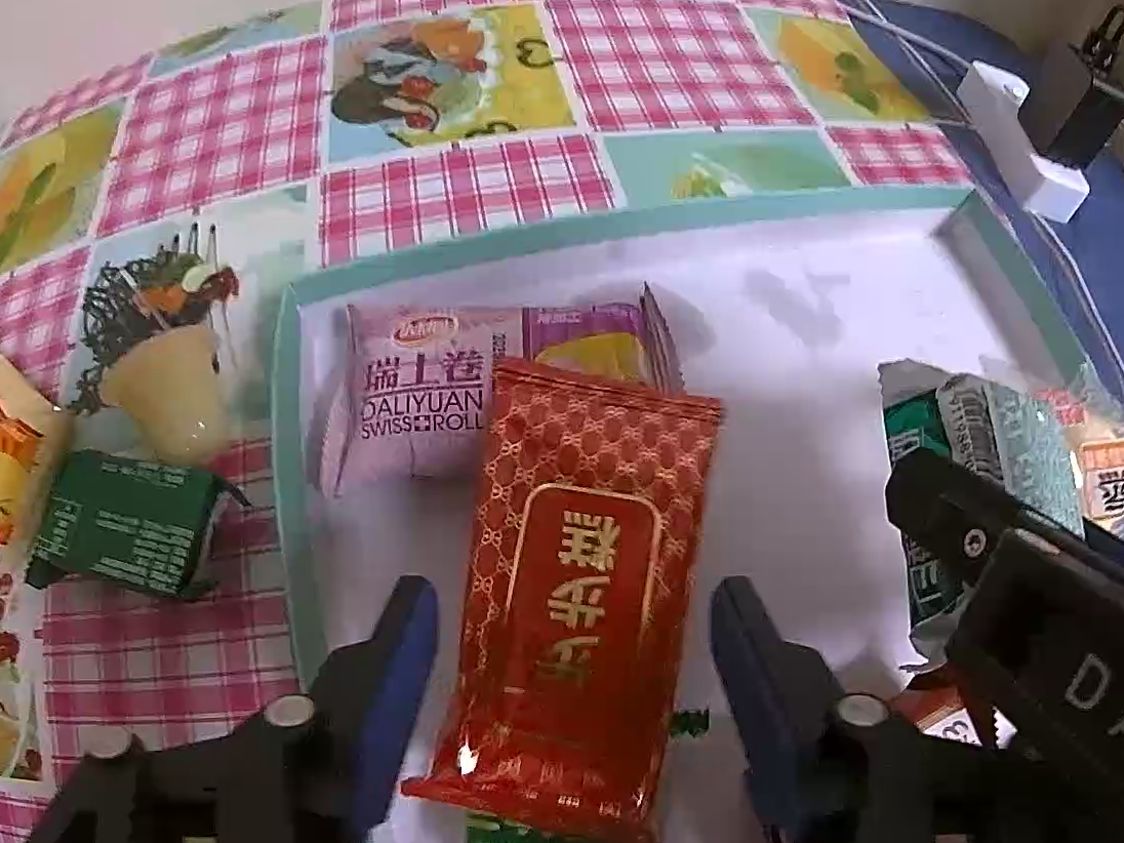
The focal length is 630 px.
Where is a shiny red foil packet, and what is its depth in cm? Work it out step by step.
Position in the image: (598, 472)
Edges: (467, 580), (682, 627)
Span in pixels = sqrt((682 - 467)^2 + (627 - 580)^2) = 220 px
Real span: about 5.0 cm
Depth = focal length * real span / span in pixels = 630 * 5.0 / 220 = 14.3 cm
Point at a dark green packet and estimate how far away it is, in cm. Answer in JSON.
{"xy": [130, 523], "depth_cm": 15.4}
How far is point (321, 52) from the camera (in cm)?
27.8
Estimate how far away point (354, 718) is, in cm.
7.3
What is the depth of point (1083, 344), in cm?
23.1
